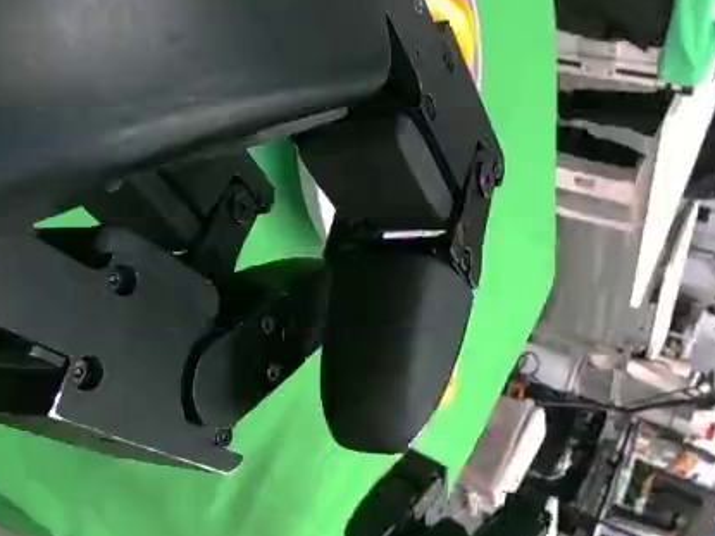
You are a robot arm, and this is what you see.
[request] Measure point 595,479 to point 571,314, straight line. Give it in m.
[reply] 1.01
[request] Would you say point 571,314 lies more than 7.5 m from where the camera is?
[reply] no
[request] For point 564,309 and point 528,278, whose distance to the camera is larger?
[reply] point 564,309
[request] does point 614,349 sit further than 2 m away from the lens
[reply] yes
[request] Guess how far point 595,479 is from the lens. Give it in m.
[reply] 2.94
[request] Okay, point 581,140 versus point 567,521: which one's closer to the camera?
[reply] point 581,140
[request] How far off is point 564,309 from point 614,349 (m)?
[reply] 0.98
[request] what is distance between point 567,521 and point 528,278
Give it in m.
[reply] 2.51
